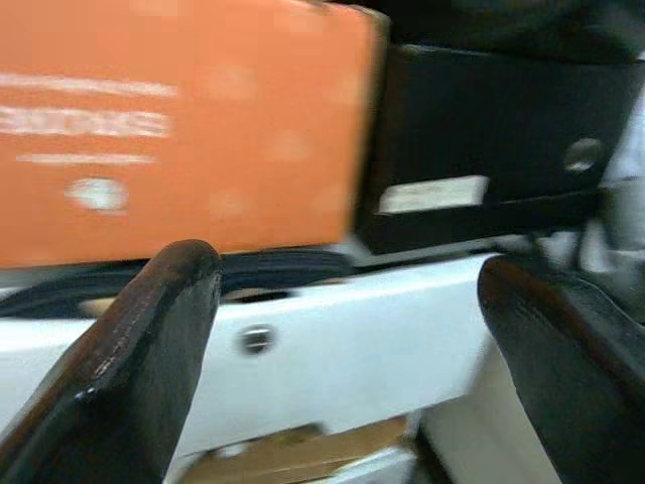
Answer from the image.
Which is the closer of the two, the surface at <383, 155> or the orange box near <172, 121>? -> The orange box near <172, 121> sits closer.
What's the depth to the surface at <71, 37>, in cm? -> It's about 17 centimeters away.
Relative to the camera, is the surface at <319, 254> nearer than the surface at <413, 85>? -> No.
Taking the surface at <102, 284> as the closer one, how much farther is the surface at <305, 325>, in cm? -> 5 centimeters farther.
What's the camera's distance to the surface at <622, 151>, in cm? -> Around 30 centimeters.
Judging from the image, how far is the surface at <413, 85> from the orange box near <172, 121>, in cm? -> Close to 13 centimeters.
